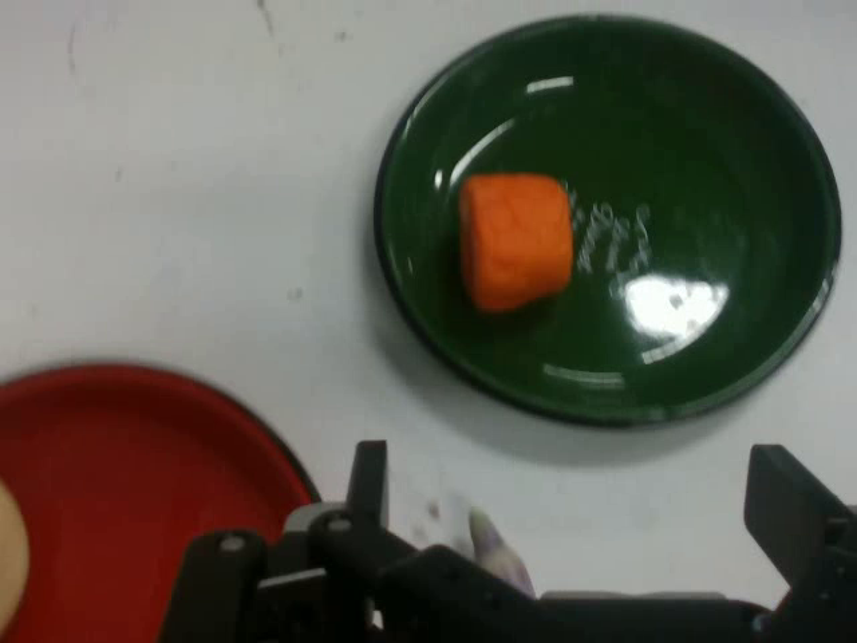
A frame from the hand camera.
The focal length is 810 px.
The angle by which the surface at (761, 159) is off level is 36 degrees.
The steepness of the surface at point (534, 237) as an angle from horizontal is 19 degrees.
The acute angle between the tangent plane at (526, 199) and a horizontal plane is 15 degrees.
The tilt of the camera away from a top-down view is 21 degrees.
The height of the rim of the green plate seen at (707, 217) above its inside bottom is 2.6cm.
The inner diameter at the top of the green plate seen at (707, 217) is 21.5cm.
